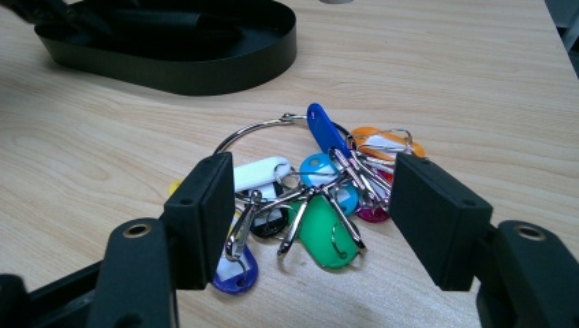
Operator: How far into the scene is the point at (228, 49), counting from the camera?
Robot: 30.4 centimeters
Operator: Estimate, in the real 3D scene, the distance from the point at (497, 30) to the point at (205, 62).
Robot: 30.4 centimeters
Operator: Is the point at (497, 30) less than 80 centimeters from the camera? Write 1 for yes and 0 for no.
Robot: 1
